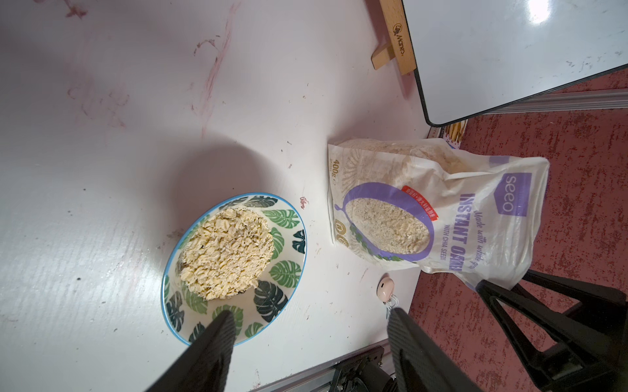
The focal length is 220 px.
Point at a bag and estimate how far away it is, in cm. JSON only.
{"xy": [435, 207], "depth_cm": 20.8}
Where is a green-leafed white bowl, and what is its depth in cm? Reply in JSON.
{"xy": [256, 306], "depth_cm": 21.0}
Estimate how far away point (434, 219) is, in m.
0.213
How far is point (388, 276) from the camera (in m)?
0.512
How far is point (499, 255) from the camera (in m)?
0.197
